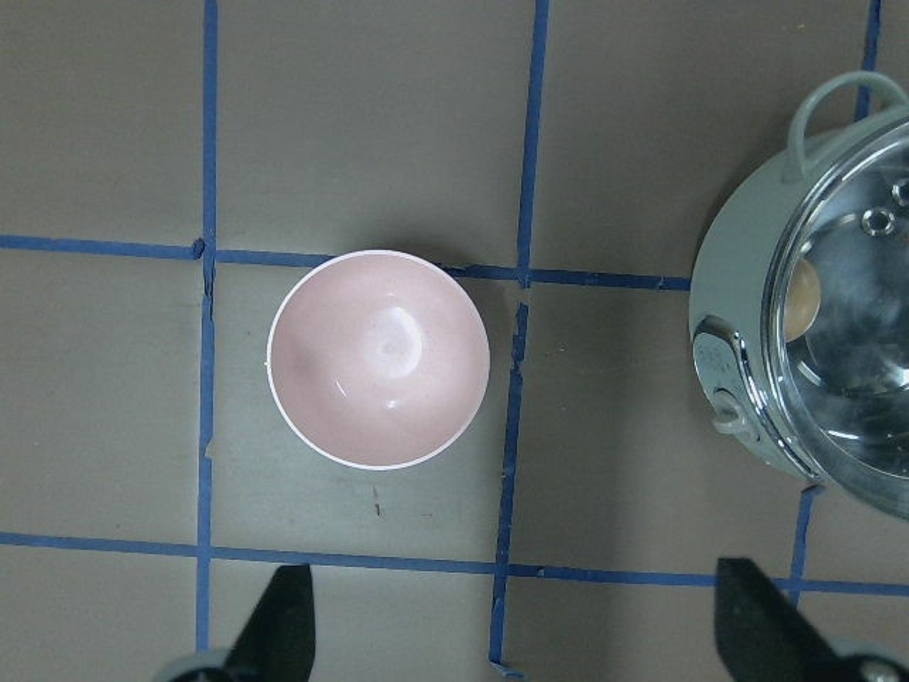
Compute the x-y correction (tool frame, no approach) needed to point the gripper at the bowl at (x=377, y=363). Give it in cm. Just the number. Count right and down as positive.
[-7.5, -0.6]
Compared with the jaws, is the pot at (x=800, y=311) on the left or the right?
right
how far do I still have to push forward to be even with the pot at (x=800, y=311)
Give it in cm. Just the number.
27.5
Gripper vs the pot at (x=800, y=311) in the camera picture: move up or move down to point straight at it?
up
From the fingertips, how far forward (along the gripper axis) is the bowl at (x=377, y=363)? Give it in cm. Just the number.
34.5
